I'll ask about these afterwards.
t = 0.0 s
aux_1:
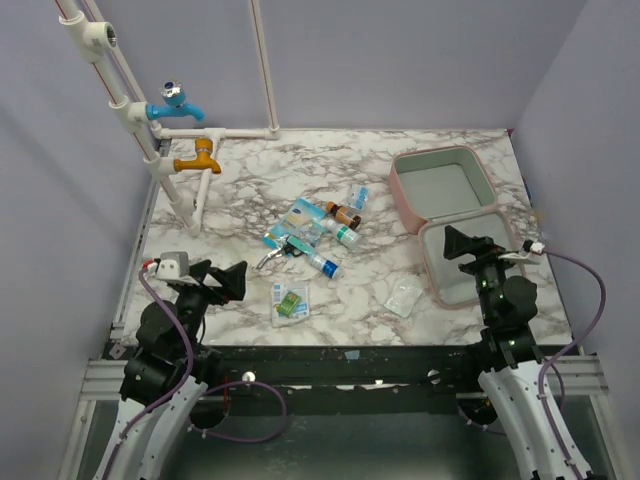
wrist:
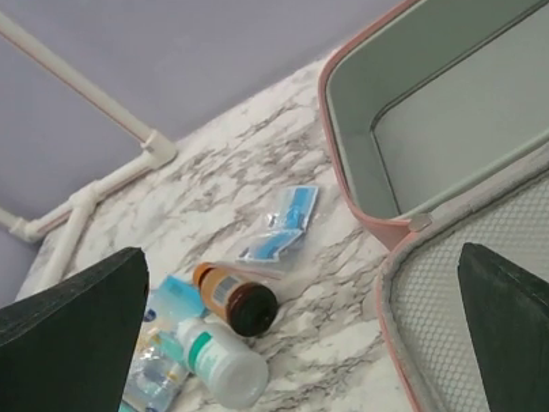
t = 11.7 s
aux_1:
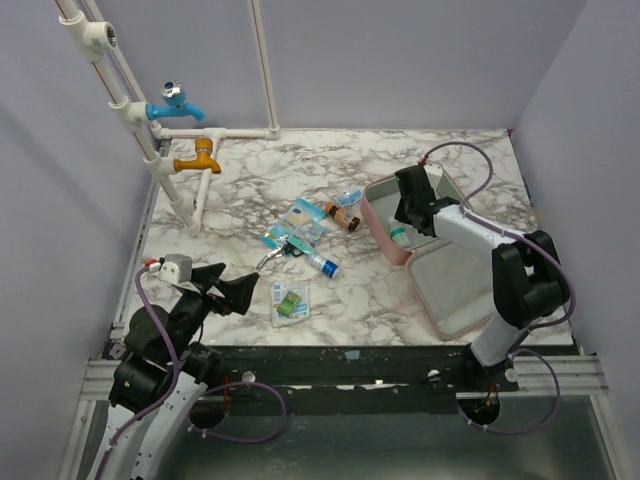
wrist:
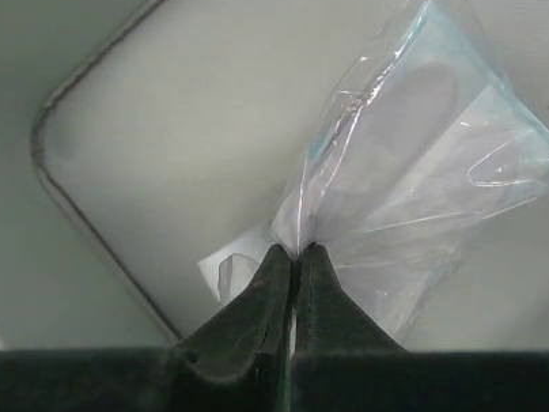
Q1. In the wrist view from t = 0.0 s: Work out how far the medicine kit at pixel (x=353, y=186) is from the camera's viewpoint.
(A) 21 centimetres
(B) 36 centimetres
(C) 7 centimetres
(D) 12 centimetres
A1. B

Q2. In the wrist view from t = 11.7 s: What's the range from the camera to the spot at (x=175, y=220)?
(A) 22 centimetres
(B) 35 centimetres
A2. A

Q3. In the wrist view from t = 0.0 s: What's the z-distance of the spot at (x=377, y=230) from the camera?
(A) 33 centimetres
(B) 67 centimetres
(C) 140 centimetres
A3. A

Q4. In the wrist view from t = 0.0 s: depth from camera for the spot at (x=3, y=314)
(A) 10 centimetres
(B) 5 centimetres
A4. A

